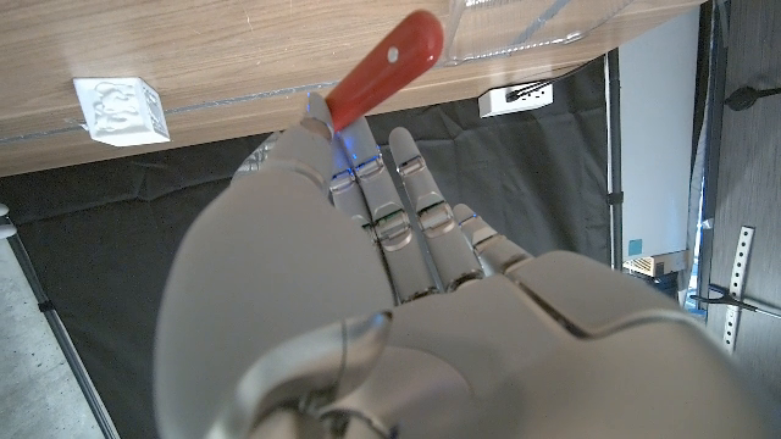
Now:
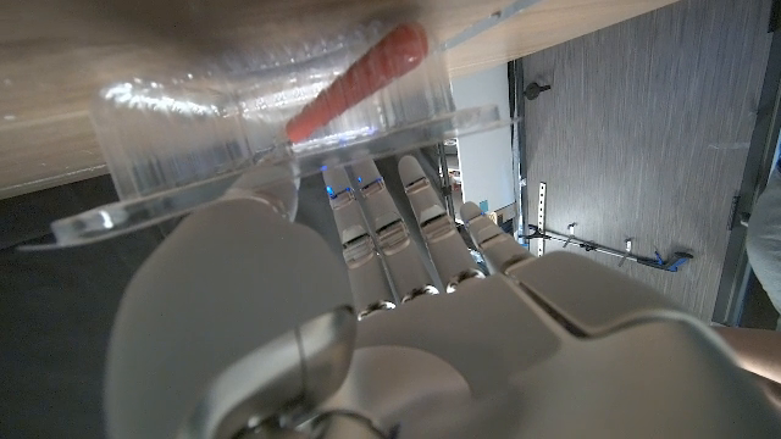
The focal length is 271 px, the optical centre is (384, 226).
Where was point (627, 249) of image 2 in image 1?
out of view
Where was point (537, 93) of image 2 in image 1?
[752, 100]
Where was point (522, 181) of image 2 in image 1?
[706, 222]
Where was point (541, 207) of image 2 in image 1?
[739, 262]
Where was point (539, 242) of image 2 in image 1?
[731, 311]
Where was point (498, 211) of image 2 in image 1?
[657, 257]
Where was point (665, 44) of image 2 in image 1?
out of view
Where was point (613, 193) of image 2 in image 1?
out of view
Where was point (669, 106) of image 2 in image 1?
out of view
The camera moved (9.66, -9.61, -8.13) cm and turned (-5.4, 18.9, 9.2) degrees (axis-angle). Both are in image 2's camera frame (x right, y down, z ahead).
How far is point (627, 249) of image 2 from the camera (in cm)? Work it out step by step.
In image 1: out of view, so can't triangulate
Depth ≈ 138.0 cm
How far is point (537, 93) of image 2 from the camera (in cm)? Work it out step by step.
In image 1: (752, 100)
Lens distortion: small, but non-square pixels can throw off triangulation
Depth ≈ 151.8 cm
